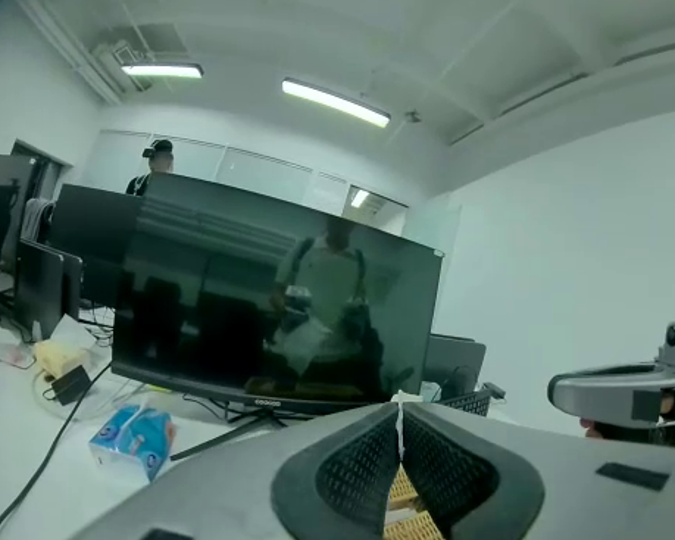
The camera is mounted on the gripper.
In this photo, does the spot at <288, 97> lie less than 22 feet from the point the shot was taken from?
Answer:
Yes.
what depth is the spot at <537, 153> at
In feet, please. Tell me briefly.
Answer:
Somewhere near 4.6 feet.
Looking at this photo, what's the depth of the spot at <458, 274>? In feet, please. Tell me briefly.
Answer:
6.5 feet.
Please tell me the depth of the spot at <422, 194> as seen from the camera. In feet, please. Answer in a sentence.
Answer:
I'd say 10.2 feet.
